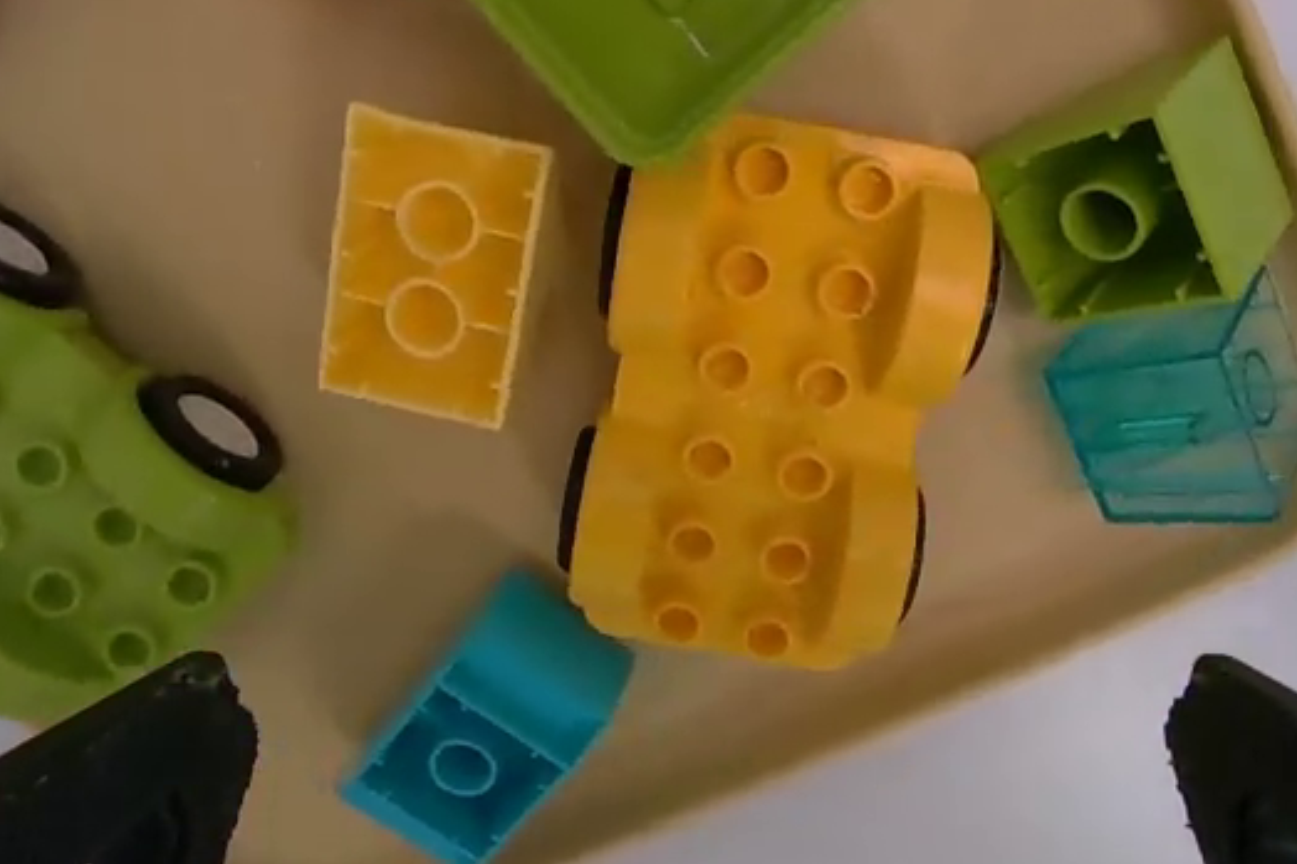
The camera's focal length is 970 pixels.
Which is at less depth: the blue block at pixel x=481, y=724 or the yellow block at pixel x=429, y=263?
The yellow block is in front.
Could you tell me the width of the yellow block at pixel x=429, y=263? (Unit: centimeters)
The yellow block at pixel x=429, y=263: about 3.2 cm.
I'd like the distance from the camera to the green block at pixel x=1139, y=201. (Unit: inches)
Estimated at 5.8 in.
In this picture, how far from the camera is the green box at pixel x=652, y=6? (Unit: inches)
Its depth is about 5.7 in.
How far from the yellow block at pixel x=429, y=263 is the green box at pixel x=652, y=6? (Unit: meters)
Estimated: 0.055 m.
